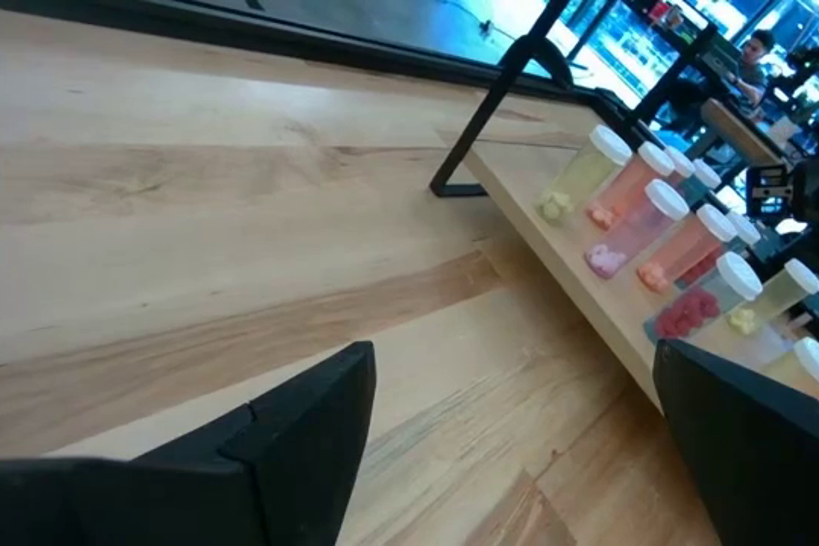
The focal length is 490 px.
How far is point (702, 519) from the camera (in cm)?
27.6
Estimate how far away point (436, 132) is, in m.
0.398
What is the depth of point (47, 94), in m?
0.217
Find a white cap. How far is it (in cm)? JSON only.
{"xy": [736, 272], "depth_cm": 25.1}
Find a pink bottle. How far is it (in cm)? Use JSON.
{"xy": [658, 211], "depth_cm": 26.9}
